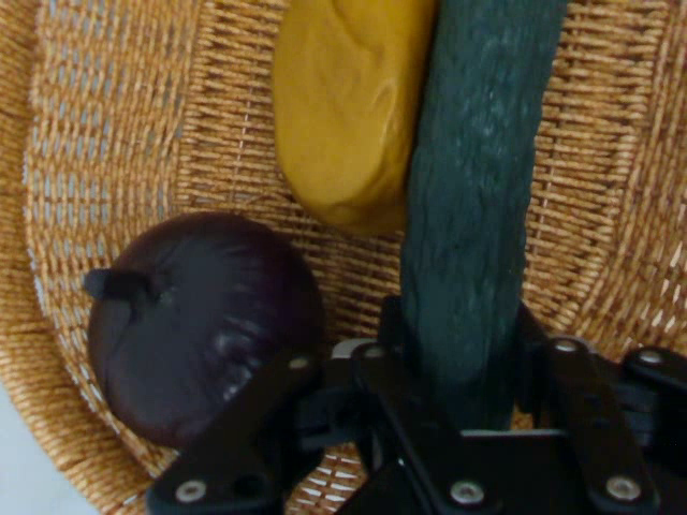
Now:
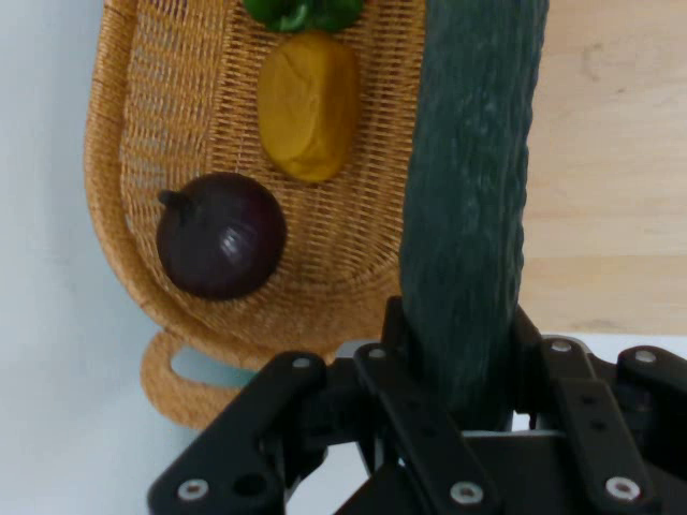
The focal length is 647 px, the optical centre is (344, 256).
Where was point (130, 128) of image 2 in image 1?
[43, 124]
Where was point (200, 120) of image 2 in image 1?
[168, 108]
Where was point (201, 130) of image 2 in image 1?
[170, 124]
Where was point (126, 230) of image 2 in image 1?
[35, 311]
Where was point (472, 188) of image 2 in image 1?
moved
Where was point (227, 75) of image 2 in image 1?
[215, 31]
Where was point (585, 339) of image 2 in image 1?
out of view
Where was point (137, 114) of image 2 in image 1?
[57, 98]
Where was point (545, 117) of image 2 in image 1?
out of view
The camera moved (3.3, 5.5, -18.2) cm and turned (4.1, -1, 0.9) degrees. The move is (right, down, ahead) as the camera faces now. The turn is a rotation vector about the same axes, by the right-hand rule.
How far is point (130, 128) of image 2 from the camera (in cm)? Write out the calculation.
In image 1: (43, 124)
Lens distortion: small
With the camera's turn undone = (43, 124) rotated by (-4.1, 1, -0.9) degrees = (58, 177)
Shift in x = 58 - 130 = -72 px
Pixels from centre = 58 - 344 = -286 px
Depth = (focal length * move right - pixels from centre * move ahead) / shift = (647 * 3.3 - (-286) * (-18.2)) / (-72) = (2135.1 - 5205.2) / (-72) = -3070.1 / (-72) = 42.6 cm
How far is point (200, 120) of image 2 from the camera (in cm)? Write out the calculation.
In image 1: (168, 108)
Lens distortion: small
With the camera's turn undone = (168, 108) rotated by (-4.1, 1, -0.9) degrees = (180, 159)
Shift in y = 159 - 120 = 39 px
Pixels from centre = 159 - 256 = -97 px
Depth = (focal length * move down - pixels from centre * move ahead) / shift = (647 * 5.5 - (-97) * (-18.2)) / 39 = (3558.5 - 1765.4) / 39 = 1793.1 / 39 = 46.0 cm
